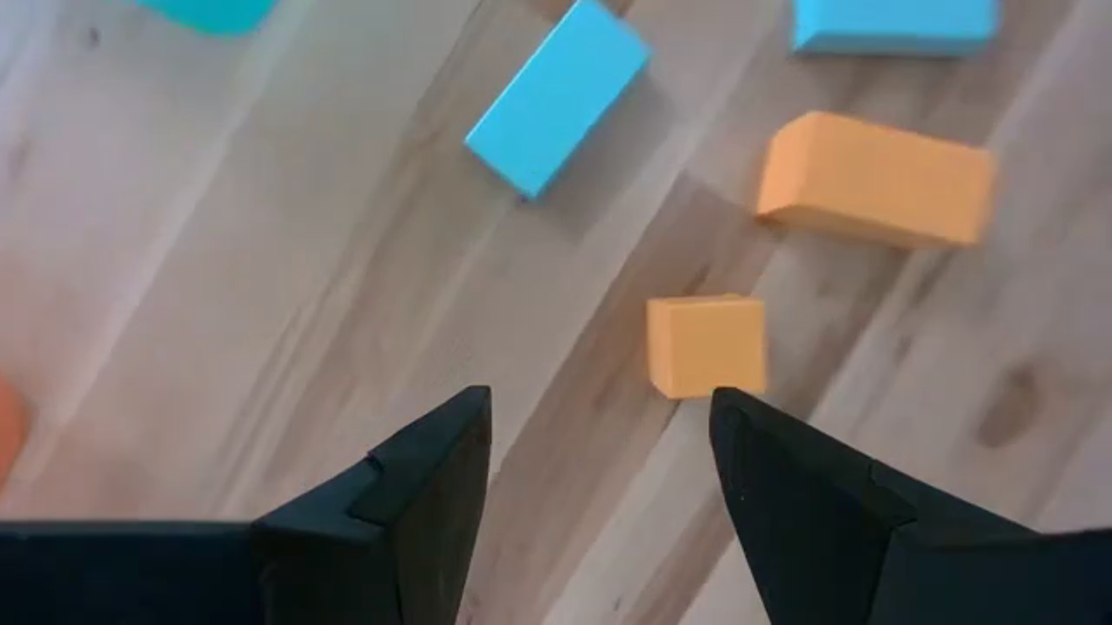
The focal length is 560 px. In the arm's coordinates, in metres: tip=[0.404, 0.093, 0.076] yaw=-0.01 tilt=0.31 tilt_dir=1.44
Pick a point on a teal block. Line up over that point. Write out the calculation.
Teal block: pixel (588, 59)
Spot straight below the gripper: (579, 362)
Error right in the picture ≈ 0.001 m
Error up in the picture ≈ 0.097 m
Picture right, in the arm's axes = (cos(yaw), sin(yaw)) = (cos(-0.01), sin(-0.01)) = (1.000, -0.010)
Picture up, in the arm's axes = (-sin(yaw), cos(yaw)) = (0.010, 1.000)
Move = error right * picture right + error up * picture up = 0.001 * (1.000, -0.010) + 0.097 * (0.010, 1.000) = (0.002, 0.097) m
New position = tip + move = (0.404, 0.093) + (0.002, 0.097) = (0.406, 0.190) m
Distance to move = sqrt(0.002^2 + 0.097^2) = 0.097 m
Lined up before the move (within 0.02 m)? 0.097 >= 0.02, so no
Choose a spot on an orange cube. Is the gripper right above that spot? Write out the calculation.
Orange cube: pixel (704, 328)
Spot straight below the gripper: (579, 362)
Error right in the picture ≈ 0.036 m
Error up in the picture ≈ 0.012 m
Picture right, in the arm's axes = (cos(yaw), sin(yaw)) = (cos(-0.01), sin(-0.01)) = (1.000, -0.010)
Picture up, in the arm's axes = (-sin(yaw), cos(yaw)) = (0.010, 1.000)
Move = error right * picture right + error up * picture up = 0.036 * (1.000, -0.010) + 0.012 * (0.010, 1.000) = (0.036, 0.012) m
New position = tip + move = (0.404, 0.093) + (0.036, 0.012) = (0.440, 0.105) m
Distance to move = sqrt(0.036^2 + 0.012^2) = 0.038 m
Lined up (within 0.02 m)? 0.038 >= 0.02, so no
